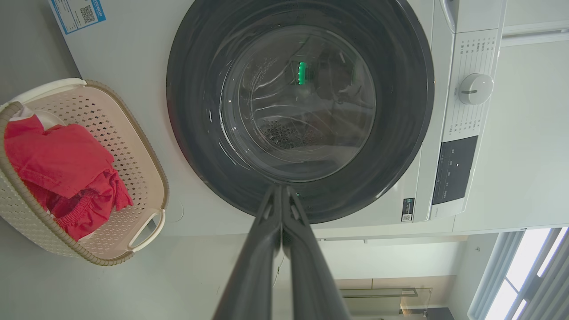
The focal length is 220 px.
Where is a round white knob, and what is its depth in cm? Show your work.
Location: (475, 89)
Edges: (459, 86), (491, 92)
Size in the image = √((491 - 459)² + (92 - 86)²) = 33 px
Physical size ≈ 5.2 cm
Depth = focal length × physical size / size in the image = 220 × 5.2 / 33 = 34.7 cm
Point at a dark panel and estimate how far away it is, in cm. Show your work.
Location: (454, 170)
Edges: (437, 167), (469, 172)
Size in the image = √((469 - 437)² + (172 - 167)²) = 32 px
Physical size ≈ 6.1 cm
Depth = focal length × physical size / size in the image = 220 × 6.1 / 32 = 41.9 cm
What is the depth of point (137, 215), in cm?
41.5
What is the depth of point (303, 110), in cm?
44.4
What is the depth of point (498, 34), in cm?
31.7
